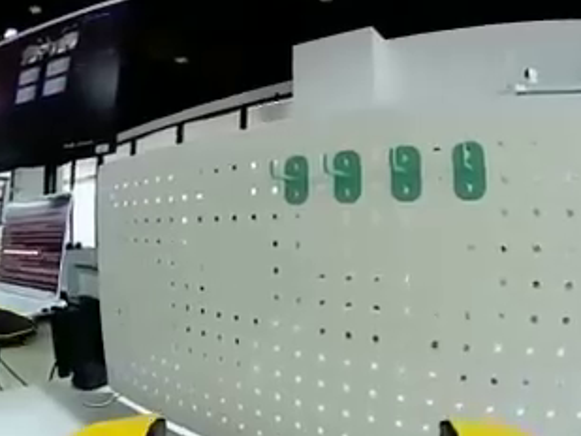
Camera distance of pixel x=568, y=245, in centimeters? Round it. 24 centimeters.
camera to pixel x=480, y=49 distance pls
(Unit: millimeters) 2459 millimeters.
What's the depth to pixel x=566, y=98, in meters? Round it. 0.24 meters.
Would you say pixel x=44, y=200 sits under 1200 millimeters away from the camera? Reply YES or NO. YES.
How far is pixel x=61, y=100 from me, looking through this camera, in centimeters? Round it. 71 centimeters.
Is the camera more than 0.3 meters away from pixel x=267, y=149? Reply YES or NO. YES.
